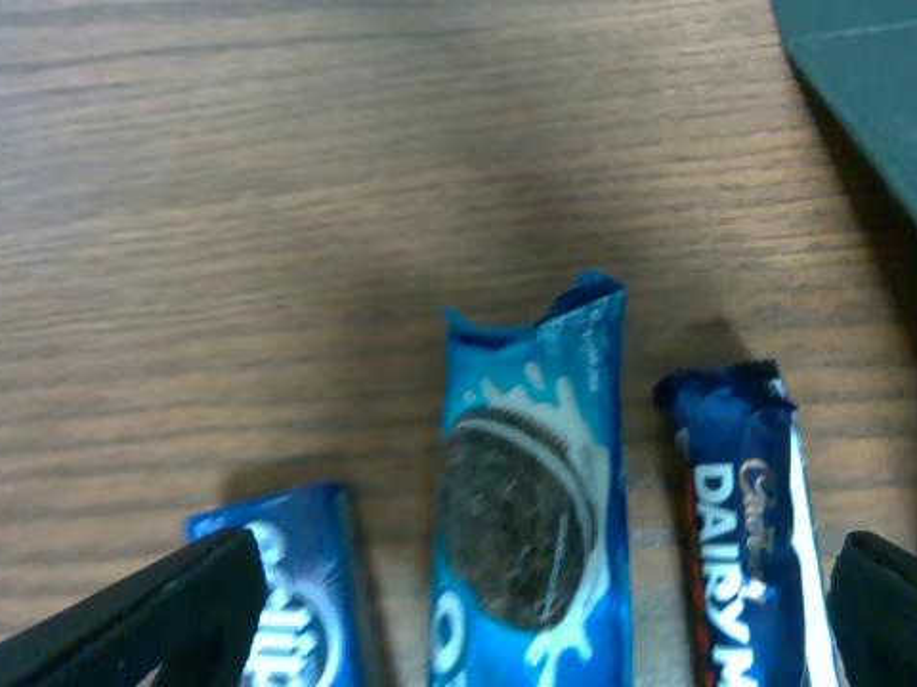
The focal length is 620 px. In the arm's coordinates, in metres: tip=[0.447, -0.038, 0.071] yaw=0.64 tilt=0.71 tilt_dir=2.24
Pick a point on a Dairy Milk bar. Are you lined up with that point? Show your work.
Dairy Milk bar: pixel (747, 535)
Where the gripper would land if it went straight down: (540, 548)
Offset right in the image: about 0.048 m
Offset up in the image: about 0.003 m
Image right, in the arm's axes = (cos(yaw), sin(yaw)) = (cos(0.64), sin(0.64)) = (0.802, 0.597)
Image up, in the arm's axes = (-sin(yaw), cos(yaw)) = (-0.597, 0.802)
Move = offset right * image right + offset up * image up = 0.048 * (0.802, 0.597) + 0.003 * (-0.597, 0.802) = (0.037, 0.031) m
Goal = tip + move = (0.447, -0.038) + (0.037, 0.031) = (0.484, -0.007) m
Distance to move = sqrt(0.037^2 + 0.031^2) = 0.048 m
Lined up (within 0.02 m)? 0.048 >= 0.02, so no
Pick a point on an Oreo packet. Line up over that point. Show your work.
Oreo packet: pixel (528, 516)
Where the gripper would land if it went straight down: (540, 548)
Offset right in the image: about -0.002 m
Offset up in the image: about 0.007 m
Image right, in the arm's axes = (cos(yaw), sin(yaw)) = (cos(0.64), sin(0.64)) = (0.802, 0.597)
Image up, in the arm's axes = (-sin(yaw), cos(yaw)) = (-0.597, 0.802)
Move = offset right * image right + offset up * image up = -0.002 * (0.802, 0.597) + 0.007 * (-0.597, 0.802) = (-0.006, 0.004) m
Goal = tip + move = (0.447, -0.038) + (-0.006, 0.004) = (0.441, -0.034) m
Distance to move = sqrt((-0.006)^2 + 0.004^2) = 0.007 m
Already lined up (within 0.02 m)? 0.007 < 0.02, so yes
